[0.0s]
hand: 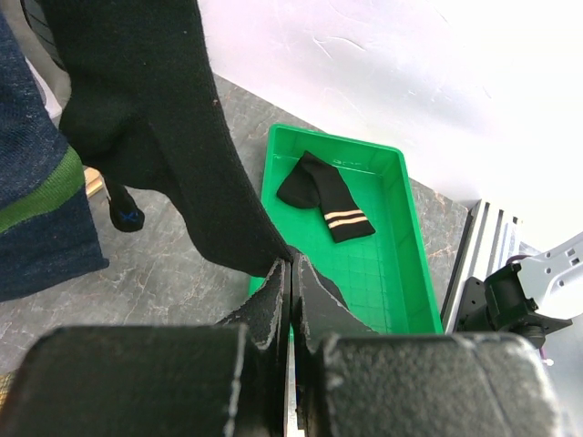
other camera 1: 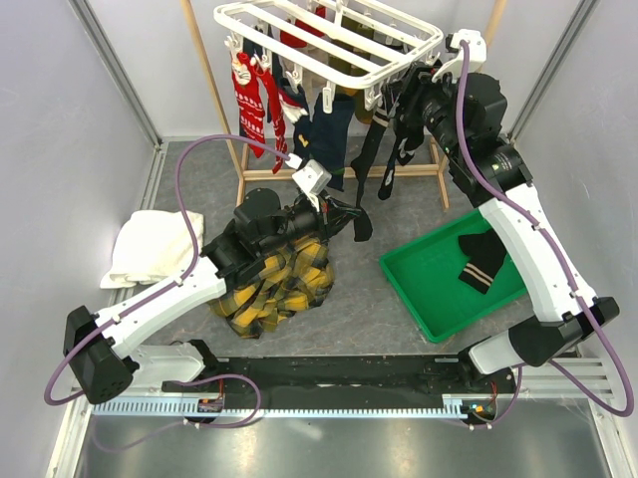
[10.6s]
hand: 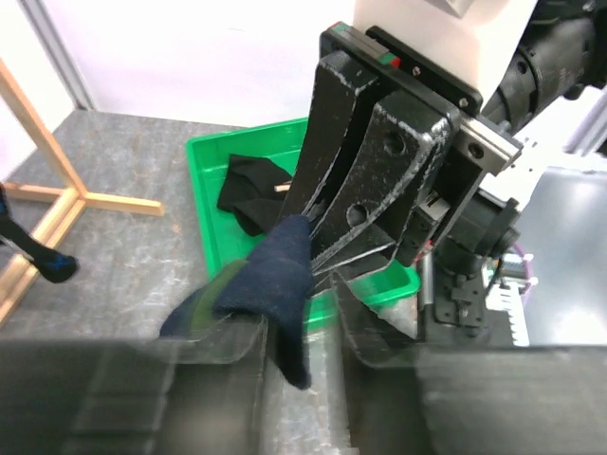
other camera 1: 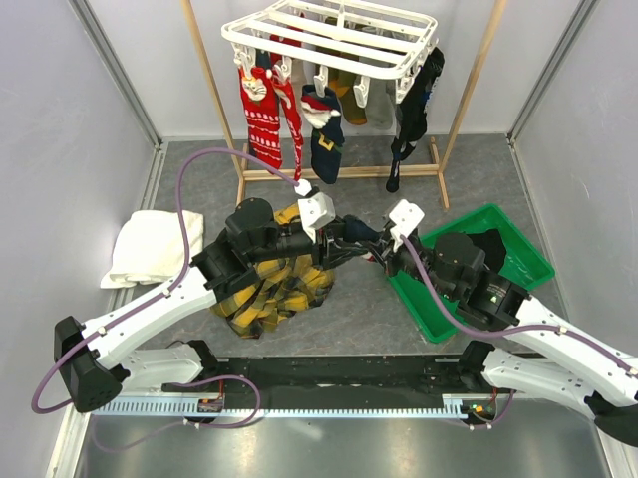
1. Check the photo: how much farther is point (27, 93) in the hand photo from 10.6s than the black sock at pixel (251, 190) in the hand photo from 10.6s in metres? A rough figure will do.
0.09 meters
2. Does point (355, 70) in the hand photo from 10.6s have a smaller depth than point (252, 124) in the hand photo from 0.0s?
Yes
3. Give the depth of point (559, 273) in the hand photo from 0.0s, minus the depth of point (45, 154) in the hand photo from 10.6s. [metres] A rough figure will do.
-0.16 meters
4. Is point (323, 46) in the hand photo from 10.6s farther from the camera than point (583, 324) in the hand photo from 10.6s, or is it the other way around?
Point (583, 324) in the hand photo from 10.6s
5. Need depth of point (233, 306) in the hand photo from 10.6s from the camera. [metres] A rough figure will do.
0.10 meters
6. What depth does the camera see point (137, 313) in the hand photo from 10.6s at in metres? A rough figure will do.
0.49 meters
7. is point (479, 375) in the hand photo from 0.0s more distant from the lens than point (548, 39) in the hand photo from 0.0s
No
